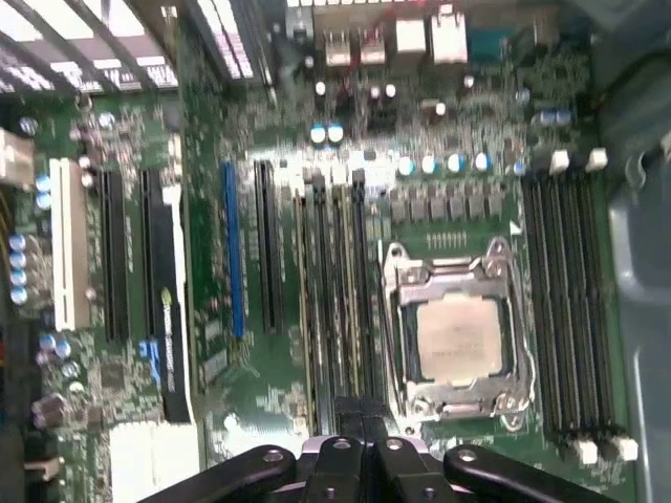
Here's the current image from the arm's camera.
<question>How far does the camera sit from pixel x=302, y=118? No need to be exact.</question>
<answer>About 9 inches.</answer>
<question>Nearer to camera: pixel x=427, y=469, or pixel x=16, y=180?</question>
<answer>Pixel x=427, y=469.</answer>
<question>Estimate how far from the lens pixel x=64, y=342 is. No need to be exact.</question>
<answer>About 8 inches.</answer>
<question>How far into the scene is pixel x=451, y=212, counting from the camera? No need to be exact.</question>
<answer>About 9 inches.</answer>
<question>What depth does the camera see pixel x=664, y=322 at? No need to be exact.</question>
<answer>About 8 inches.</answer>
<question>Checking: how far is pixel x=254, y=275 from my camera right now? No need to be exact.</question>
<answer>About 9 inches.</answer>
<question>I'm wondering how far pixel x=427, y=469 is from pixel x=664, y=322. No need to be exact.</question>
<answer>About 7 inches.</answer>
